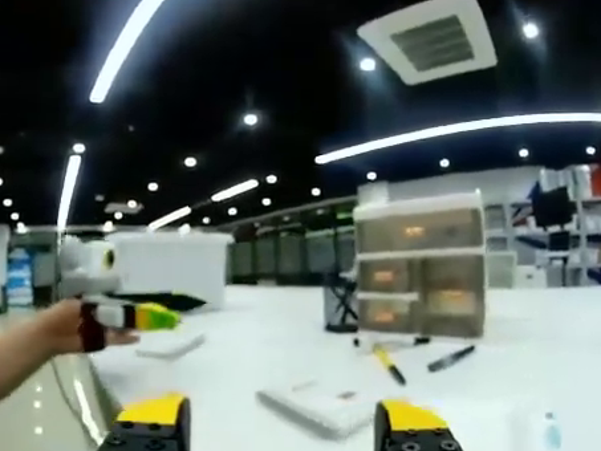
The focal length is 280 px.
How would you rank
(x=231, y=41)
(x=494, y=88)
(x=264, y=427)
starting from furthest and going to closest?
(x=494, y=88) → (x=231, y=41) → (x=264, y=427)

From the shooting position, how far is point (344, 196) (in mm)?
5830

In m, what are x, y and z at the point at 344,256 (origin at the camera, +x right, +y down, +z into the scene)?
(0.875, 0.612, 5.559)

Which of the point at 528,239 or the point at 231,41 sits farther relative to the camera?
the point at 528,239

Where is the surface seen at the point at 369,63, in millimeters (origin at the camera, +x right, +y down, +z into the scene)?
(613, -1468, 2153)

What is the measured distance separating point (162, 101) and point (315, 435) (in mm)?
3504

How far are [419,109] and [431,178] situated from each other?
7.628 feet

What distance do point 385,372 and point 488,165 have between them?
5.537 metres

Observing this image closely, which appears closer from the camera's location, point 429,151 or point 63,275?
point 63,275

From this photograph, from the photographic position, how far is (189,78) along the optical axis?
2.538 metres

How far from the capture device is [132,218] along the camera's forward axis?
5260 millimetres

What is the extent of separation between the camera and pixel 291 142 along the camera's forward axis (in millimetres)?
4182

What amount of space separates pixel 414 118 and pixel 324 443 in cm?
399.5

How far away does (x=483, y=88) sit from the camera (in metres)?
2.502

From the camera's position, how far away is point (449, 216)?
392 mm

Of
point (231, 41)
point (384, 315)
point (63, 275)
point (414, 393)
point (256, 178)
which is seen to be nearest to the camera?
point (414, 393)

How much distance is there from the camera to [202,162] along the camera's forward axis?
448.2 cm

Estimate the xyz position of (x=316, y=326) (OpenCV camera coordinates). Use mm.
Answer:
(35, 212, 562)

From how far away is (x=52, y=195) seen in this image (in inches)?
156.15

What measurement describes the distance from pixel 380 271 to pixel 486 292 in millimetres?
184

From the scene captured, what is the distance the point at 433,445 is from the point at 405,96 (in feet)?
11.736

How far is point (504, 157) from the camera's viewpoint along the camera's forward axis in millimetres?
4111
